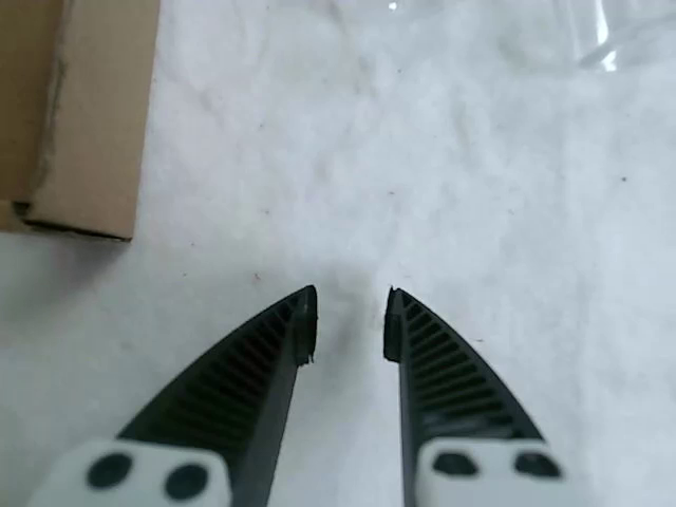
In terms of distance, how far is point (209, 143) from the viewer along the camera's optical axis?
0.18 metres

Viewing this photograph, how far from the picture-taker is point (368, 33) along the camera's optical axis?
7.47 inches

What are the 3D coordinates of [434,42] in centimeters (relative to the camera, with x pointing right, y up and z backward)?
(3.5, 8.6, -19.4)

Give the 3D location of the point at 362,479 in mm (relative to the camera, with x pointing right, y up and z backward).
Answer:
(5, -83, -177)

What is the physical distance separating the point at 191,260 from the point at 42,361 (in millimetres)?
62

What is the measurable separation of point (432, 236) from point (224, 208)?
82 millimetres

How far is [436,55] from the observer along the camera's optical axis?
0.20 m

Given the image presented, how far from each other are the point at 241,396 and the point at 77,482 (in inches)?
1.18

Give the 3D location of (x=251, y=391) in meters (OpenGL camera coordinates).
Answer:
(-0.019, -0.027, -0.093)

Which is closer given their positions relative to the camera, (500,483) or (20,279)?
(500,483)

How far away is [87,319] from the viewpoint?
173 mm

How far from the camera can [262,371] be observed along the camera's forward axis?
100mm

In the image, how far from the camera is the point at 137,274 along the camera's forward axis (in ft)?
0.58

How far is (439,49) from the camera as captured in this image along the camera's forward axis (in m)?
0.20

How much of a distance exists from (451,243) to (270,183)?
0.246 feet

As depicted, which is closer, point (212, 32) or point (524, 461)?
point (524, 461)

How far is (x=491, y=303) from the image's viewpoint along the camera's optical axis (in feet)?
0.62

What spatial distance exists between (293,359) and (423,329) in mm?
33

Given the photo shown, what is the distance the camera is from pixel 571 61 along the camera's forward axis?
198 mm

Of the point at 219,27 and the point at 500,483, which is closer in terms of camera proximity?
the point at 500,483

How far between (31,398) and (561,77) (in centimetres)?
23.7
